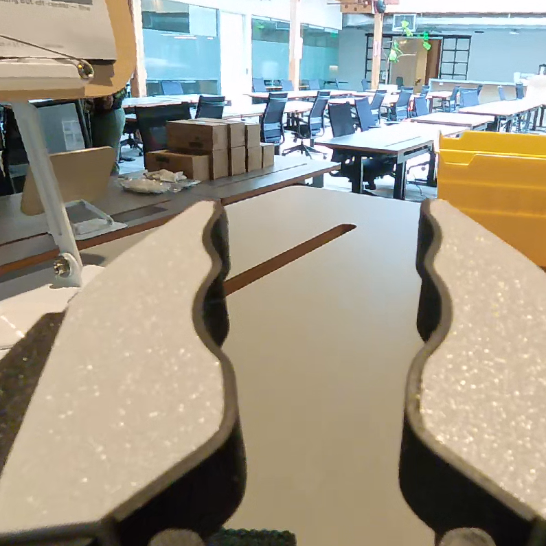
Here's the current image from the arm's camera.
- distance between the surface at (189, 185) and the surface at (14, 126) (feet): 4.7
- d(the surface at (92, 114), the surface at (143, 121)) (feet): 0.9
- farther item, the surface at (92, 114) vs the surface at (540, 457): surface at (92, 114)
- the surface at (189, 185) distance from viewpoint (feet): 8.7
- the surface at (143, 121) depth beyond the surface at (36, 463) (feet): 10.0
